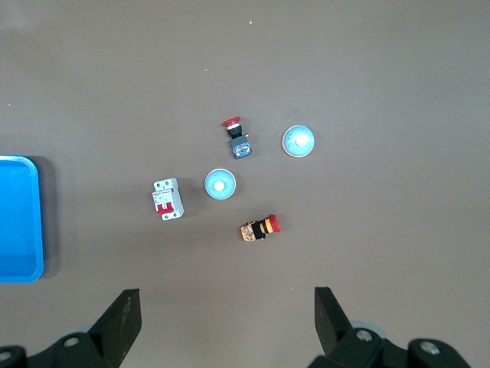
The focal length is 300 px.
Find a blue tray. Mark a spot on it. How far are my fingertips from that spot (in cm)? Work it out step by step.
Where the fingertips would meet: at (227, 293), depth ≈ 16.4 cm
Blue tray: at (21, 234), depth ≈ 62.4 cm
Forward = object depth - fingertip depth = 62.4 - 16.4 = 46.0 cm
Right of the fingertips ≈ -46.9 cm
Down from the fingertips ≈ 4.4 cm
Distance = sqrt(forward^2 + right^2 + down^2) = sqrt(46.0^2 + (-46.9)^2 + 4.4^2) = 65.8 cm
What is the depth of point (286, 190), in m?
0.62
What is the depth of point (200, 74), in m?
0.59
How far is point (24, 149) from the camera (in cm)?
60.6
